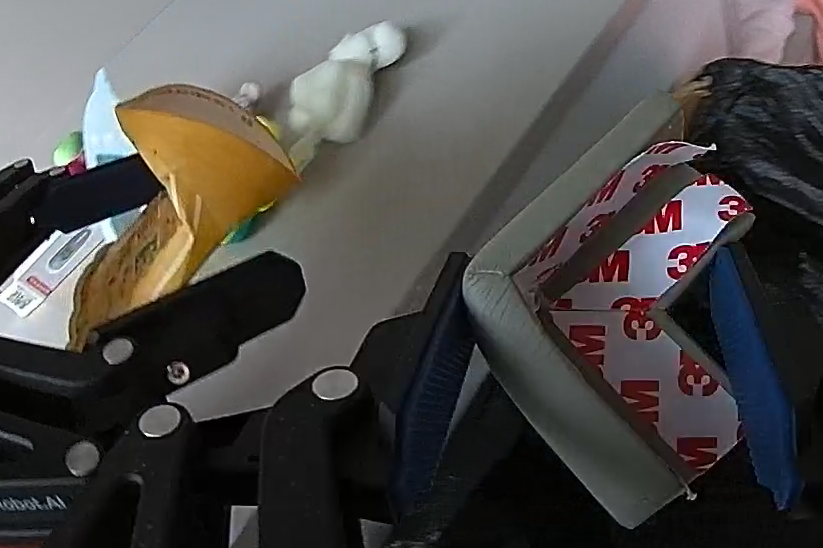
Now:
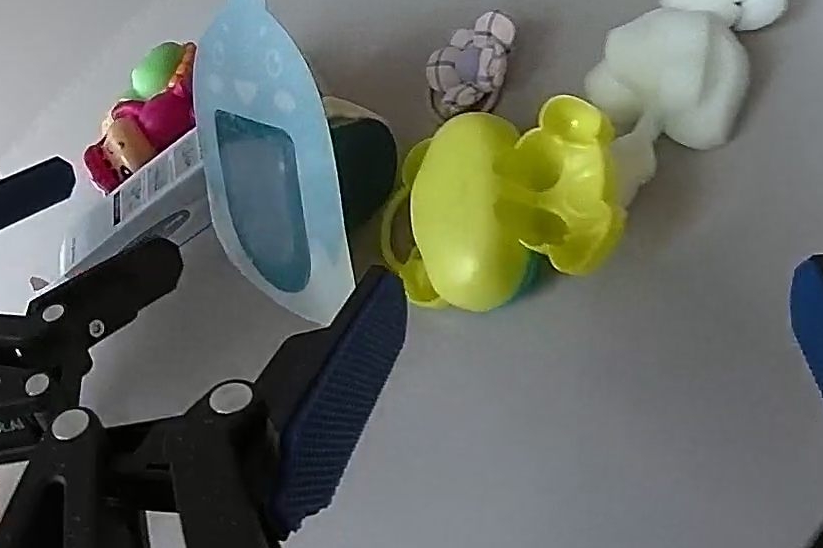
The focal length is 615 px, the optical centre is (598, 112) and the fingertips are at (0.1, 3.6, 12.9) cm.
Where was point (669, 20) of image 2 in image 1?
[324, 67]
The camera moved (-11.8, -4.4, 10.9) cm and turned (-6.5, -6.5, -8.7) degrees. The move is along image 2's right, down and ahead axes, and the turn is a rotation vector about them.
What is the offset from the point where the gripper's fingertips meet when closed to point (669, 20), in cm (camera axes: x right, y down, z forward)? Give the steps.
Same point in image 1: (324, 67)
Lens distortion: too large to triangulate
Depth by eye ≈ 18.1 cm
Right of the camera = (x − centre x) × depth ÷ focal length = (669 − 598) × 18.1 ÷ 615 = 2.1 cm
Down from the camera = (y − centre y) × depth ÷ focal length = (20 − 112) × 18.1 ÷ 615 = -2.7 cm
Offset = (right, down, depth) − fingertips = (2.1, -2.7, 18.1) − (0.1, 3.6, 12.9) = (2.0, -6.3, 5.2) cm
If I closed now, would that point be between the fingertips? no
